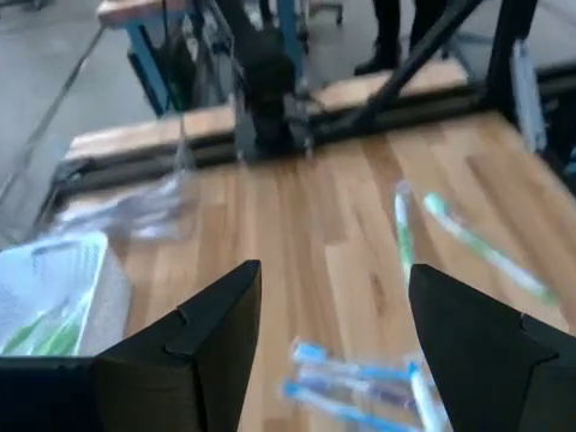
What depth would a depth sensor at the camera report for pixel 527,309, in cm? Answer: Roughly 38.3 centimeters.
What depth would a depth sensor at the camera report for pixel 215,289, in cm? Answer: Roughly 8.7 centimeters.
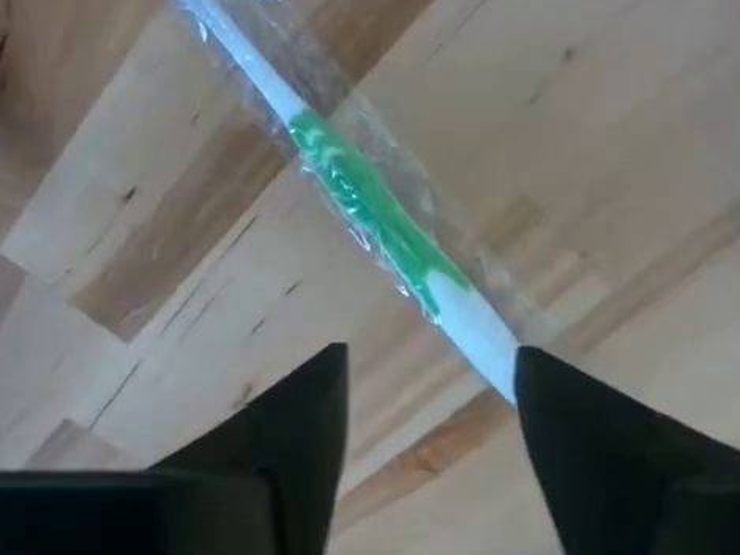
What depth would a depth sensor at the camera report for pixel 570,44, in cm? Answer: Roughly 11.4 centimeters.
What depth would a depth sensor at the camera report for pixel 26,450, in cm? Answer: Roughly 17.5 centimeters.
